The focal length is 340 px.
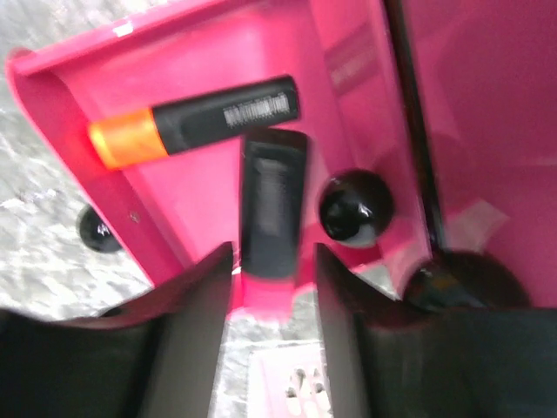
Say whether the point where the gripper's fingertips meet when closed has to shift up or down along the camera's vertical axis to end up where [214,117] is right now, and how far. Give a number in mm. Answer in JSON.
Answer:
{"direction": "up", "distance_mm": 63}

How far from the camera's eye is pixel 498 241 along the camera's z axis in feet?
0.271

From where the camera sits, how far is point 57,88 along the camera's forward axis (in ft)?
0.517

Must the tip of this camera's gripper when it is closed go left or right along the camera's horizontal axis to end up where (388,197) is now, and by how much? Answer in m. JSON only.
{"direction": "right", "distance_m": 0.044}

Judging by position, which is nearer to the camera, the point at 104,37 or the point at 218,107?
the point at 104,37

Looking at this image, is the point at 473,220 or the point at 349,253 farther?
the point at 349,253

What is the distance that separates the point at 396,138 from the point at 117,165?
14.1 cm

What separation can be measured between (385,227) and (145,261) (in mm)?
128

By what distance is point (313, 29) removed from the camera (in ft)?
0.569

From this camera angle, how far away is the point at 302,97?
0.190m

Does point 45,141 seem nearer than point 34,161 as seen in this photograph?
Yes

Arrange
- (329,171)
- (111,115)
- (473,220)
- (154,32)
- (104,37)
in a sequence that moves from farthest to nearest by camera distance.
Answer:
(329,171) > (111,115) > (154,32) > (104,37) > (473,220)

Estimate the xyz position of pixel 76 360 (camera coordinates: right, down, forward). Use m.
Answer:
(-0.027, 0.020, 0.044)

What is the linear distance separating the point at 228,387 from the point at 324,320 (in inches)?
10.25

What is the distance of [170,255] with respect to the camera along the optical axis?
0.219 m

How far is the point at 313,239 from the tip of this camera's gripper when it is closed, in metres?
0.096

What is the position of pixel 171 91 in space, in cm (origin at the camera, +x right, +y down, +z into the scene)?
(-6.0, -6.1, 18.1)

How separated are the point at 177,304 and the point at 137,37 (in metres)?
0.130

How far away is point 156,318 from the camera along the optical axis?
6.7 cm

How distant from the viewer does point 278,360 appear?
30.4 centimetres

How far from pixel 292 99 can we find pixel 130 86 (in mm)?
84

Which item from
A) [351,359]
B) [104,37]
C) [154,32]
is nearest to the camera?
[351,359]

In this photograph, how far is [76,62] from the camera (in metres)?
0.153

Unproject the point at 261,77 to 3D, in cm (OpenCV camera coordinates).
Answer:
(-1.3, -7.0, 18.5)

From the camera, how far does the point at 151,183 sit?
0.204 meters

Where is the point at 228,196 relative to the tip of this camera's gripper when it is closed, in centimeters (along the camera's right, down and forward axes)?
(-3.2, -2.5, 7.5)

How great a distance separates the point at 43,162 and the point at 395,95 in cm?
18.9
